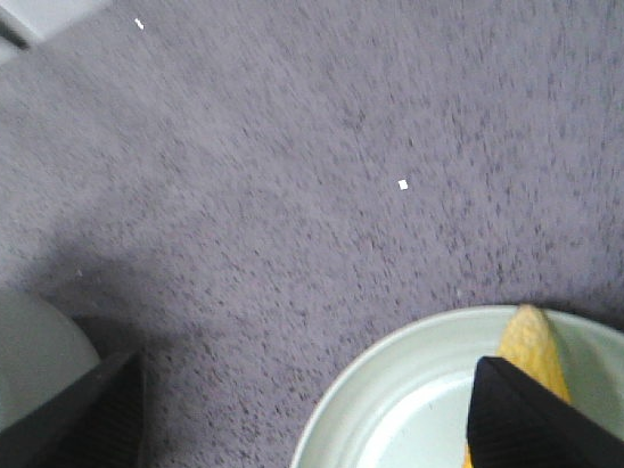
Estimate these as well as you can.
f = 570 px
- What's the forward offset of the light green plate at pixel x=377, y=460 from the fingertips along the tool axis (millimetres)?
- ~113 millimetres
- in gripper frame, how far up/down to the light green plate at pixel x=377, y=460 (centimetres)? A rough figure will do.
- 11 centimetres down
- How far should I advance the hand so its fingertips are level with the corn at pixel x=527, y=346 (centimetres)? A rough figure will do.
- ~9 centimetres
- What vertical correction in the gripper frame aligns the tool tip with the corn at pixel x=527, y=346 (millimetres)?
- 40 millimetres down
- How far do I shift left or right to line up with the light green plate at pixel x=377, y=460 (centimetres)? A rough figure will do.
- 3 centimetres to the right
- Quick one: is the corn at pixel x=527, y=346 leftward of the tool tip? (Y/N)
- N
